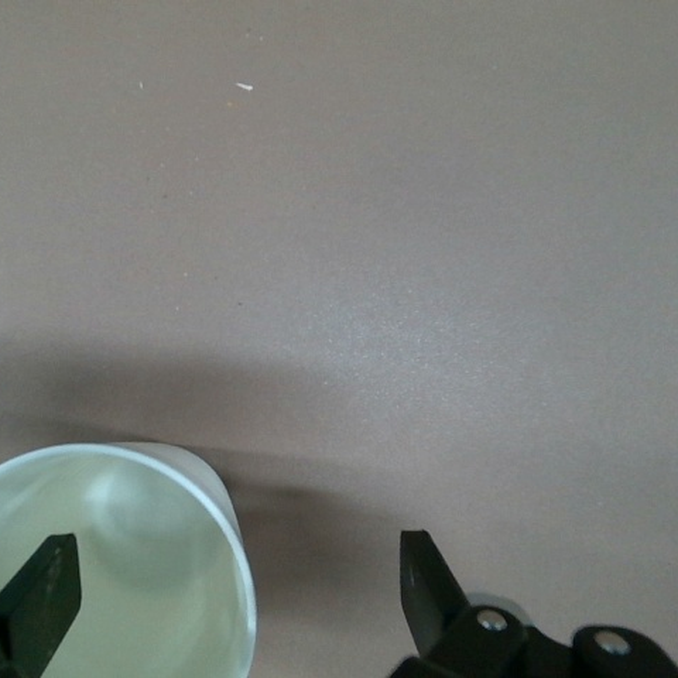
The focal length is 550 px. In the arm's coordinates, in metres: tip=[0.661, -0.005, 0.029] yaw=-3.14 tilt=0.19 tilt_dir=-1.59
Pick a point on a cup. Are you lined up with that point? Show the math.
Cup: pixel (167, 586)
Where the gripper would land: (240, 540)
Gap right in the image ≈ -0.027 m
Gap up in the image ≈ -0.024 m
Image right, in the arm's axes = (cos(yaw), sin(yaw)) = (cos(-3.14), sin(-3.14)) = (-1.000, -0.002)
Image up, in the arm's axes = (-sin(yaw), cos(yaw)) = (0.002, -1.000)
Move = gap right × image right + gap up × image up = -0.027 × (-1.000, -0.002) + (-0.024) × (0.002, -1.000) = (0.027, 0.024) m
New position = tip + move = (0.661, -0.005) + (0.027, 0.024) = (0.688, 0.019) m
Length of the move = √(0.027² + 0.024²) = 0.036 m
Lined up (within 0.02 m)? 0.036 ≥ 0.02, so no
